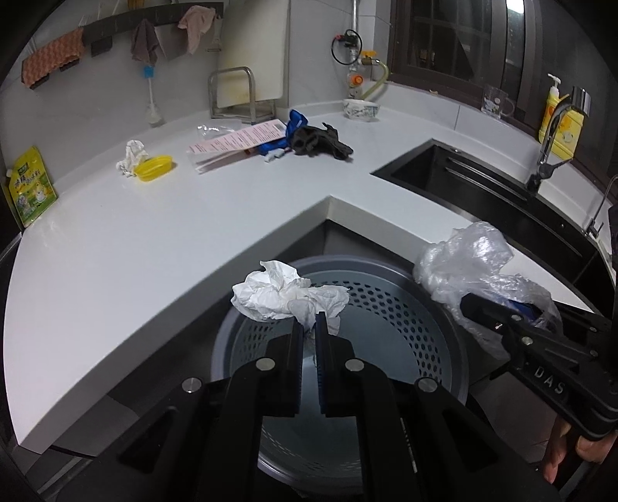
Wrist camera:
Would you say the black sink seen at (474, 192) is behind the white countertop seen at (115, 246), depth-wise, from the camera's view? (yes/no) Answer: yes
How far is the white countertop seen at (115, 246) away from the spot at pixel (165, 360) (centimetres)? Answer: Roughly 14.1 centimetres in a straight line.
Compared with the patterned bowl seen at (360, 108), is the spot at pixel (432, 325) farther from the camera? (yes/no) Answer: no
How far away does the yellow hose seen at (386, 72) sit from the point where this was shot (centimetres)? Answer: Its depth is about 54.3 centimetres.
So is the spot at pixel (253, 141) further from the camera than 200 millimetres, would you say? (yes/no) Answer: yes
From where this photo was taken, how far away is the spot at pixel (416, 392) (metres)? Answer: It's roughly 0.061 metres from the lens.
